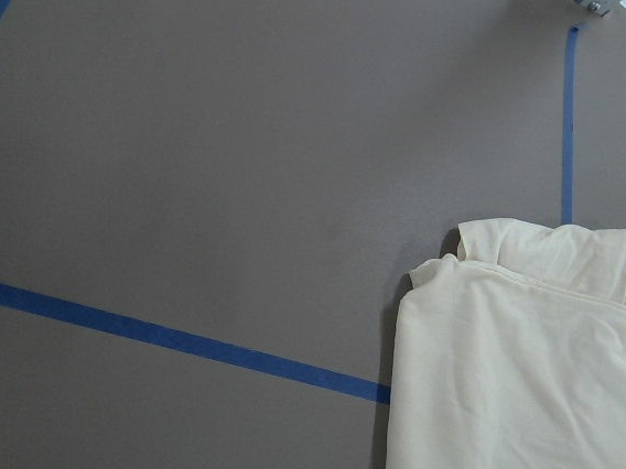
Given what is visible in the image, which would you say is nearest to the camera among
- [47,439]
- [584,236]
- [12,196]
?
[47,439]

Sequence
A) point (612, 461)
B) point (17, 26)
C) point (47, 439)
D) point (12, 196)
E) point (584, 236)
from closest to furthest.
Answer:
point (47, 439), point (12, 196), point (17, 26), point (612, 461), point (584, 236)

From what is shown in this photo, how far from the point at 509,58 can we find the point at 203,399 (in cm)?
34.5

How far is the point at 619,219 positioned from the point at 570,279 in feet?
0.290

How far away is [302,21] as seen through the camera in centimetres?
35.6

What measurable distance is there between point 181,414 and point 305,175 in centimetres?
15.4

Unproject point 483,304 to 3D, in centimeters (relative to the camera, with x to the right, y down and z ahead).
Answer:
(10.9, 4.5, 32.6)

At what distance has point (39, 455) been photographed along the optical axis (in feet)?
0.757

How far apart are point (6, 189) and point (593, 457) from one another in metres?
0.374

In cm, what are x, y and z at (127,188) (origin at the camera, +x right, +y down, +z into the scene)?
(-10.2, -2.5, 28.1)

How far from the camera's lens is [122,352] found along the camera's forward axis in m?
0.255

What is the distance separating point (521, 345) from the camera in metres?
0.331

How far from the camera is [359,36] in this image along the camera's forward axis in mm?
368

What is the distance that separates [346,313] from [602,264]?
7.71 inches

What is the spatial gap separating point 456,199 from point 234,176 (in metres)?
0.154

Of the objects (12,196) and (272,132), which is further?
(272,132)

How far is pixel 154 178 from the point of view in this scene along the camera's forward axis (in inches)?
11.32

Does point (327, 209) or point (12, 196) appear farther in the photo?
point (327, 209)

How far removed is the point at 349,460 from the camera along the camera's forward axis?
27.4 centimetres

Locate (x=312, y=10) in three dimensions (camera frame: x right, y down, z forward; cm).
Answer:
(0.0, -15.8, 36.2)

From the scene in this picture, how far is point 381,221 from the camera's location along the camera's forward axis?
32.7cm

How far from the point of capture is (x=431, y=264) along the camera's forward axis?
319 mm

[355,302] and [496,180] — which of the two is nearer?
[355,302]
